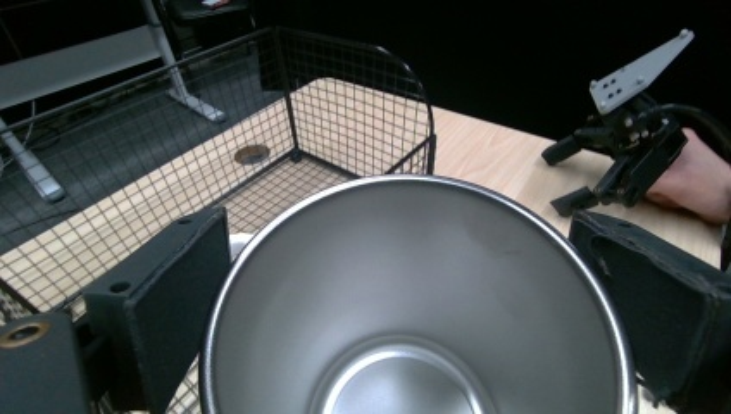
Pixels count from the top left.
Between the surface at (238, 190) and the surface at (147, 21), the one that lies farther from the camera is the surface at (147, 21).
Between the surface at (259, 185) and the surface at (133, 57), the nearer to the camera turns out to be the surface at (259, 185).
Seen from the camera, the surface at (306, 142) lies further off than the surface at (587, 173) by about 7.8 cm.
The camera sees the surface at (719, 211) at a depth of 36.3 cm.
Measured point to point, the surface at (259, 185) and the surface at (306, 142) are 11.1 cm apart.
